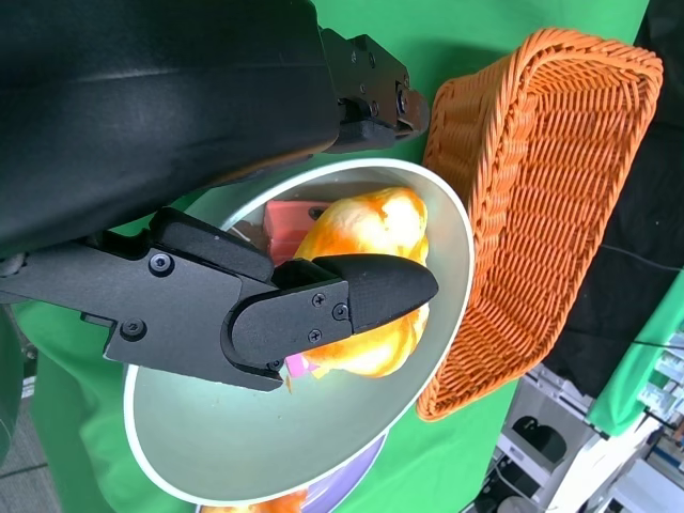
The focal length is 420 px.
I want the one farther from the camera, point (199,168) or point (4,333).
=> point (4,333)
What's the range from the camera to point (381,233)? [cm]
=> 22.6
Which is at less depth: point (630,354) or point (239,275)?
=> point (239,275)
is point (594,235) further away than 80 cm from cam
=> No
